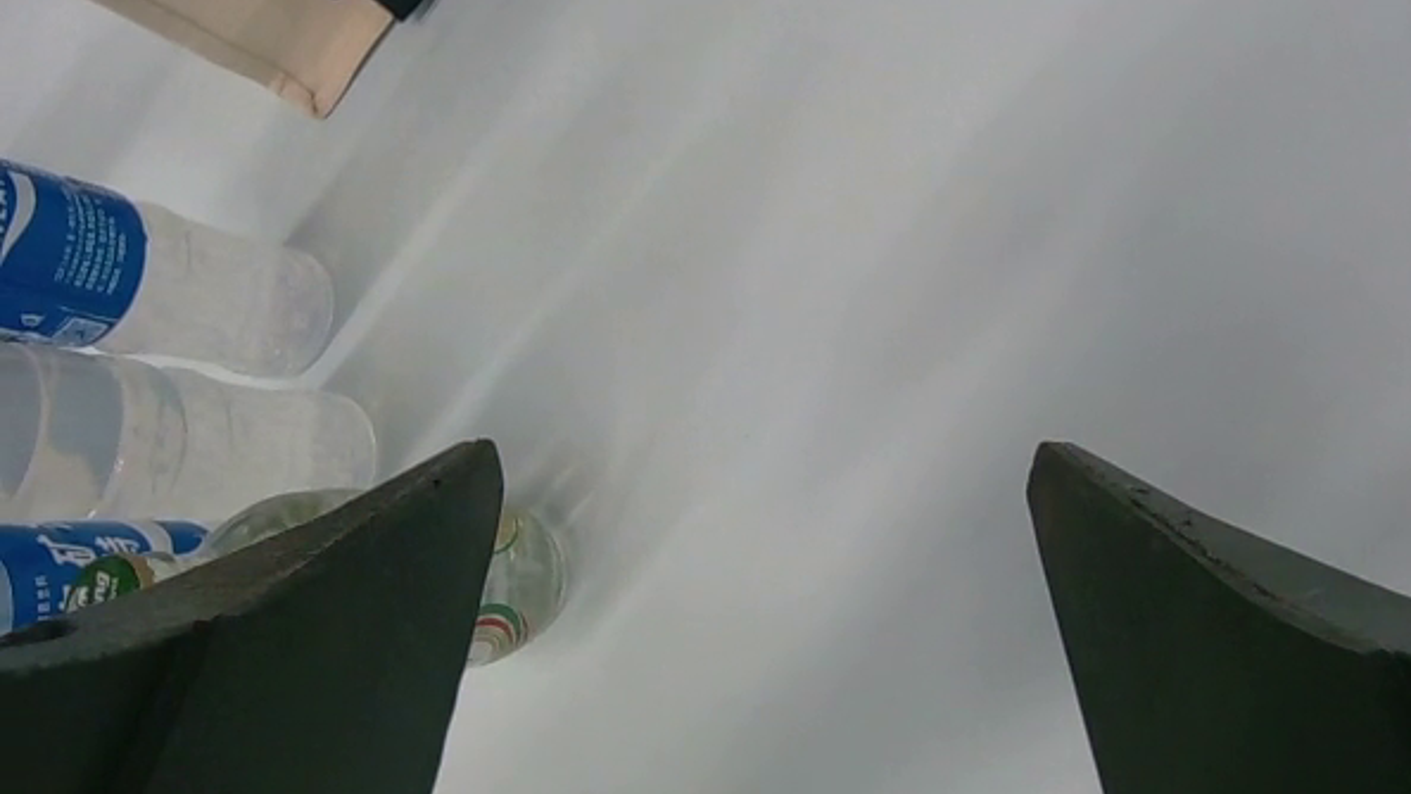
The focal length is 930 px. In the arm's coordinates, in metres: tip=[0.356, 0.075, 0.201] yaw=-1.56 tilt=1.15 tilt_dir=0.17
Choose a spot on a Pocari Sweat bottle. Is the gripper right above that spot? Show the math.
Pocari Sweat bottle: pixel (108, 274)
Where the gripper would land: (955, 516)
Offset right in the image ≈ -0.298 m
Offset up in the image ≈ 0.093 m
Image right, in the arm's axes = (cos(yaw), sin(yaw)) = (cos(-1.56), sin(-1.56)) = (0.011, -1.000)
Image up, in the arm's axes = (-sin(yaw), cos(yaw)) = (1.000, 0.011)
Move = offset right × image right + offset up × image up = -0.298 × (0.011, -1.000) + 0.093 × (1.000, 0.011) = (0.090, 0.299) m
Target = tip + move = (0.356, 0.075) + (0.090, 0.299) = (0.446, 0.374) m
Distance to move = √(0.090² + 0.299²) = 0.312 m
Lined up (within 0.02 m)? 0.312 ≥ 0.02, so no
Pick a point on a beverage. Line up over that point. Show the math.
Beverage: pixel (108, 436)
Where the gripper would land: (955, 516)
Offset right in the image ≈ -0.267 m
Offset up in the image ≈ 0.028 m
Image right, in the arm's axes = (cos(yaw), sin(yaw)) = (cos(-1.56), sin(-1.56)) = (0.011, -1.000)
Image up, in the arm's axes = (-sin(yaw), cos(yaw)) = (1.000, 0.011)
Move = offset right × image right + offset up × image up = -0.267 × (0.011, -1.000) + 0.028 × (1.000, 0.011) = (0.025, 0.267) m
Target = tip + move = (0.356, 0.075) + (0.025, 0.267) = (0.381, 0.342) m
Distance to move = √(0.025² + 0.267²) = 0.268 m
Lined up before the move (within 0.02 m)? 0.268 ≥ 0.02, so no
